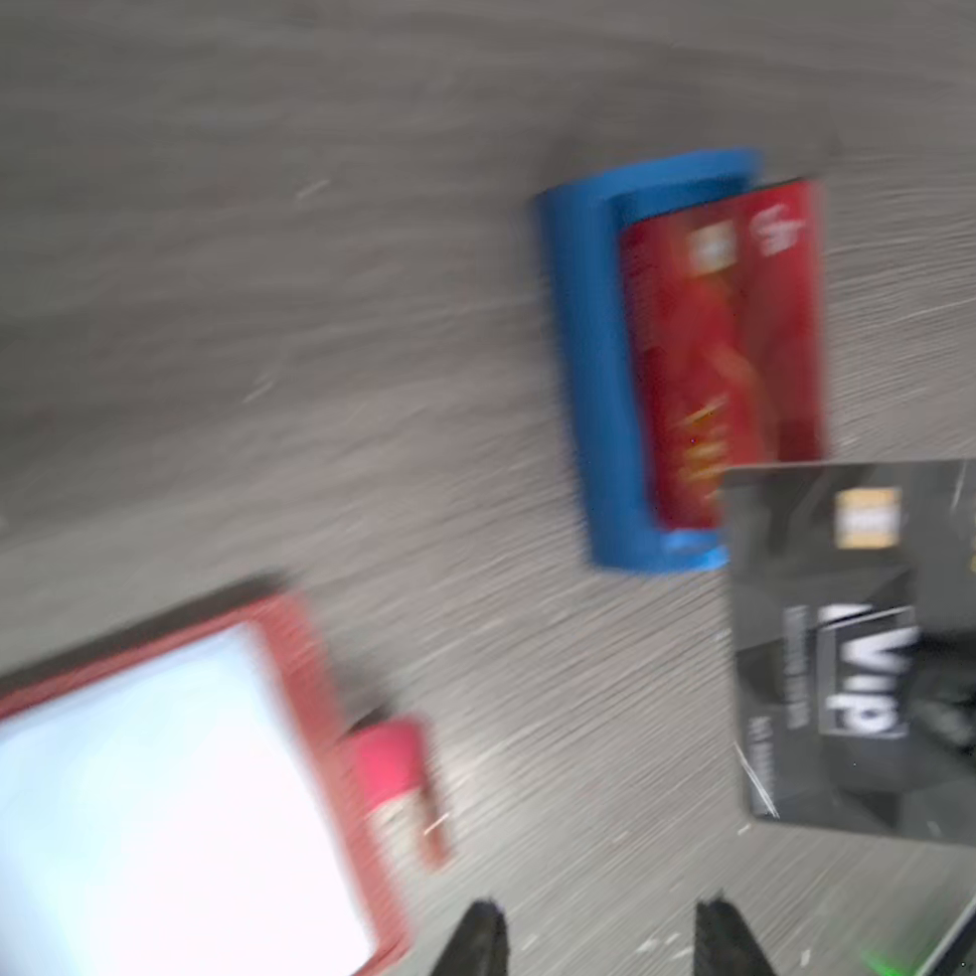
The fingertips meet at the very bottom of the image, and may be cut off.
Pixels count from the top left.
With the gripper as reference, the red credit card seen at 713,351 sits to the right.
The move that takes the tool tip to the dark grey credit card seen at 858,630, in its own frame, is 5.1 cm right, 2.3 cm up and 4.3 cm forward.
Moving straight along its axis, the tool tip reaches the level of the red credit card seen at 713,351 after 12.7 cm.
The gripper's vertical error to the red credit card seen at 713,351, expressed in its own frame, is 5.5 cm up.
